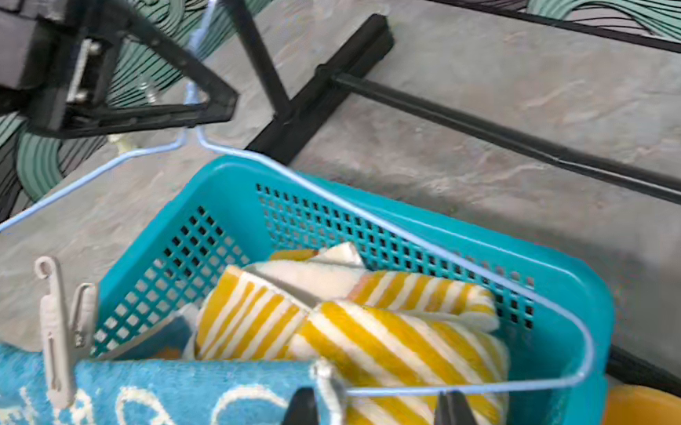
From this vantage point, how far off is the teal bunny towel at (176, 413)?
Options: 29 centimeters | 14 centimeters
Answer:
29 centimeters
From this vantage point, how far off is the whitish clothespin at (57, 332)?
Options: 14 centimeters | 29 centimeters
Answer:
29 centimeters
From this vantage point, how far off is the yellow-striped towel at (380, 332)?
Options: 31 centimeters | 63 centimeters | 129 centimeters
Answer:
31 centimeters
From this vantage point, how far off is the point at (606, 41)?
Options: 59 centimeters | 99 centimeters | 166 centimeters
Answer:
59 centimeters
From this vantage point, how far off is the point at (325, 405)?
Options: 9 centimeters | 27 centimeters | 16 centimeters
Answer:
27 centimeters
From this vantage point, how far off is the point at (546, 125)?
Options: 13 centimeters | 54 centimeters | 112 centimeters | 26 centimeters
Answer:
54 centimeters
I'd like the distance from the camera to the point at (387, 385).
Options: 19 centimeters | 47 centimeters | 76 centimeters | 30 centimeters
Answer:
30 centimeters
